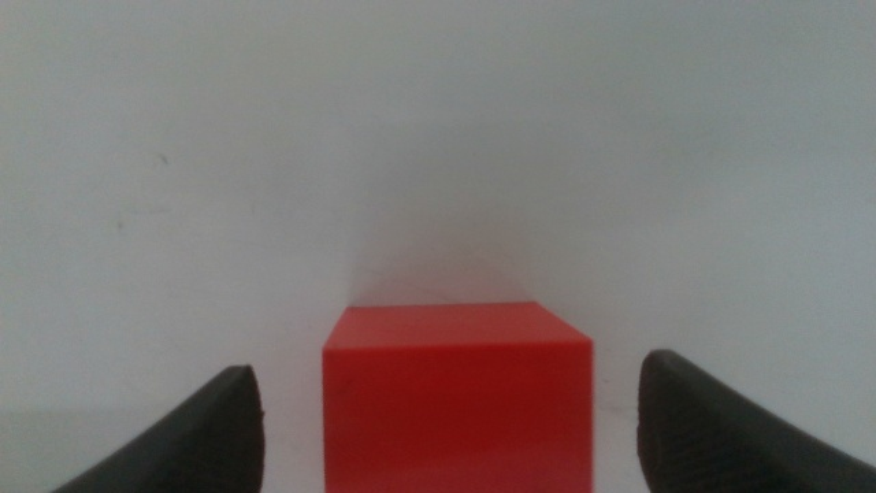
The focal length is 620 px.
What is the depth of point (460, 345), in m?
0.12
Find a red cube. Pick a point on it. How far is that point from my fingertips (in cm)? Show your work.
Where the fingertips would meet: at (458, 408), depth ≈ 11.9 cm
Red cube: at (457, 381), depth ≈ 12.4 cm
Forward = object depth − fingertip depth = 12.4 − 11.9 = 0.5 cm
Right of the fingertips ≈ 0.0 cm
Down from the fingertips ≈ -0.4 cm
Straight-line distance = √(forward² + right² + down²) = √(0.5² + 0.0² + (-0.4)²) = 0.6 cm
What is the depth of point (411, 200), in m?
0.17
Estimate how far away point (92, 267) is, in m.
0.17
